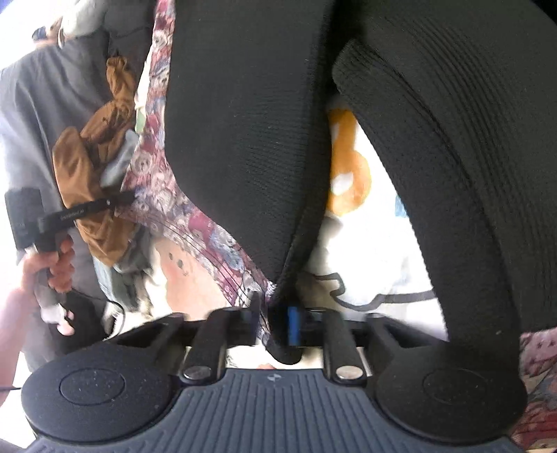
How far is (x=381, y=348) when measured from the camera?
2.68 inches

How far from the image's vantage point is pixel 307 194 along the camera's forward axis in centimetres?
10.8

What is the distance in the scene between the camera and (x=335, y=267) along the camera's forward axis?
0.384 feet

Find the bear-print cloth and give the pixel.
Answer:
[181, 209]

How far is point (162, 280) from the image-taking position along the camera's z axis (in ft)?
1.248

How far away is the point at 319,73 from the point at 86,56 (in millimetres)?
618

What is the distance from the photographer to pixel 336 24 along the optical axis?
0.078m

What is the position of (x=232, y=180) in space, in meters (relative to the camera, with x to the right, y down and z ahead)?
(-0.025, -0.033, 0.147)

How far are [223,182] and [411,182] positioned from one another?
112mm

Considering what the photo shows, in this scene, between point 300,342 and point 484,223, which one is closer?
point 484,223

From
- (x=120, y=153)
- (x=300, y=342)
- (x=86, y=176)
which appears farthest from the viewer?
(x=120, y=153)

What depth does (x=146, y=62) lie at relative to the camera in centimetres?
32.0

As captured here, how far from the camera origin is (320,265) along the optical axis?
0.124 meters

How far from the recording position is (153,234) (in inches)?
15.05

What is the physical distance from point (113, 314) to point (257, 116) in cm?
66.2

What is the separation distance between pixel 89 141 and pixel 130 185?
6.55 inches

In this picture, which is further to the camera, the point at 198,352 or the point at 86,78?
the point at 86,78

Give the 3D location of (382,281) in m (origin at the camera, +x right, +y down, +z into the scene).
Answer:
(0.044, 0.018, 0.100)
